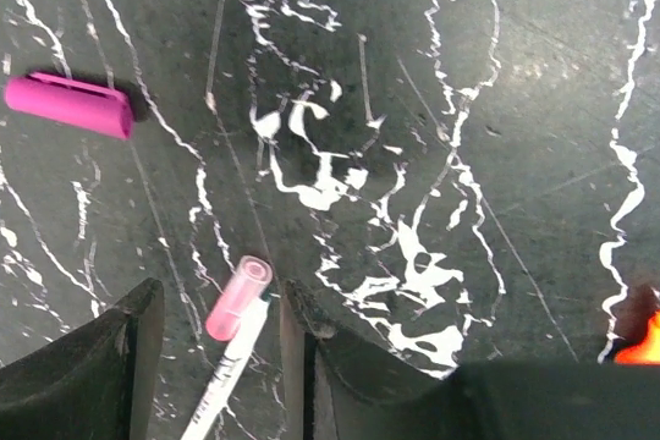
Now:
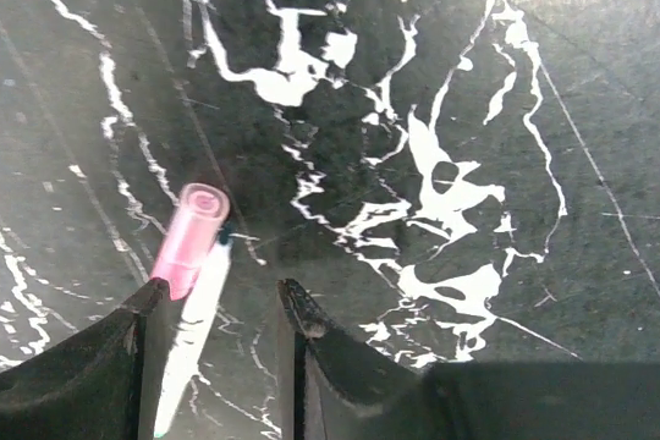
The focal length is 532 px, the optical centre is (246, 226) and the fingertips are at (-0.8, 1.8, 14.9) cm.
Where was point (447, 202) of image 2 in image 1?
[424, 279]
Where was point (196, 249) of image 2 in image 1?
[244, 303]
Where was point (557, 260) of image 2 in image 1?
[501, 325]
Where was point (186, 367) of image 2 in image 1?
[219, 400]
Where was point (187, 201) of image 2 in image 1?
[243, 267]
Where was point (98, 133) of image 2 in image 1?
[185, 218]
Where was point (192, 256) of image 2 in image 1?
[241, 307]
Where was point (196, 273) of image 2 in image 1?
[241, 321]
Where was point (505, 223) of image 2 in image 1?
[463, 296]
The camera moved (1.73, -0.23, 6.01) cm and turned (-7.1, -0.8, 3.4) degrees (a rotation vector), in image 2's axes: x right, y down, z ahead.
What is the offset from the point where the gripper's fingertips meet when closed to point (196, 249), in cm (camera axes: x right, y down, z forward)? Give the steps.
Match in image 1: (244, 303)
Lens distortion: small
Without the rotation = (244, 303) rotated by (7.1, 0.8, -3.4) degrees = (254, 236)
Shift in x = 254 - 196 = 58 px
Pixels from centre = 254 - 246 = 8 px
Depth = (focal length * move right - pixels from centre * move ahead) / shift = (532 * 1.73 - 8 * 6.01) / 58 = (920.36 - 48.08) / 58 = 872.28 / 58 = 15.0 cm
Right of the camera = (x - centre x) * depth / focal length = (196 - 246) * 15.0 / 532 = -1.4 cm
Down from the camera = (y - centre y) * depth / focal length = (249 - 226) * 15.0 / 532 = 0.6 cm
From the fingertips = (right, down, depth) - fingertips = (-1.4, 0.6, 15.0) - (-0.8, 1.8, 14.9) = (-0.6, -1.2, 0.1) cm
Would closing now pinch that exact spot? maybe
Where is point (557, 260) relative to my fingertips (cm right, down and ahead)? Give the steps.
Match in image 1: (501, 325)
Lens distortion: small
Without the rotation = (501, 325) rotated by (7.1, 0.8, -3.4) degrees = (510, 243)
Shift in x = 510 - 557 = -47 px
Pixels from centre = 510 - 246 = 264 px
Depth = (focal length * move right - pixels from centre * move ahead) / shift = (532 * 1.73 - 264 * 6.01) / (-47) = (920.36 - 1586.64) / (-47) = -666.28 / (-47) = 14.2 cm
Right of the camera = (x - centre x) * depth / focal length = (557 - 246) * 14.2 / 532 = 8.3 cm
Down from the camera = (y - centre y) * depth / focal length = (260 - 226) * 14.2 / 532 = 0.9 cm
From the fingertips = (right, down, depth) - fingertips = (8.3, 0.9, 14.2) - (-0.8, 1.8, 14.9) = (9.1, -0.9, -0.7) cm
Would closing now pinch that exact spot? no
